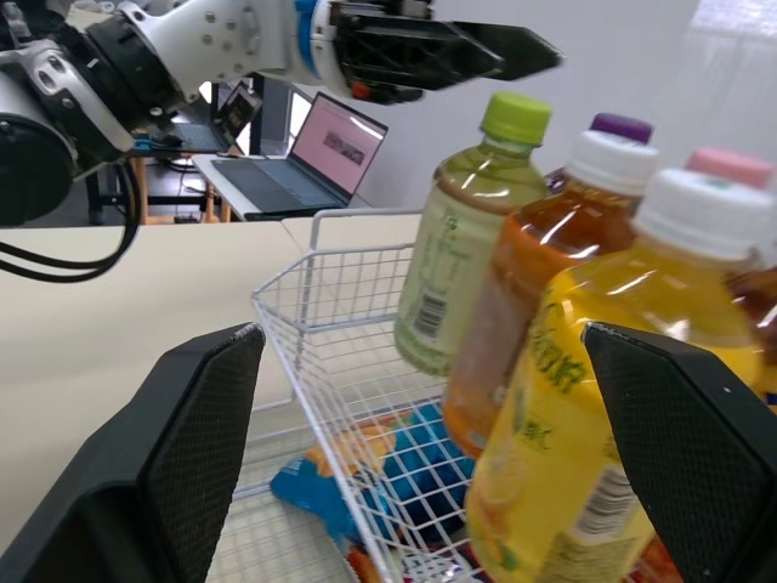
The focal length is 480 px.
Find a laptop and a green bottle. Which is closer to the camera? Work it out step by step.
Laptop: at (338, 142), depth ~ 114.1 cm
Green bottle: at (489, 179), depth ~ 23.6 cm
Comparison: 23.6 < 114.1
Closer to the camera: green bottle
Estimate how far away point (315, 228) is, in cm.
25.1
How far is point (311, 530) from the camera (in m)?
0.33
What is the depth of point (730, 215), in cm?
11.5
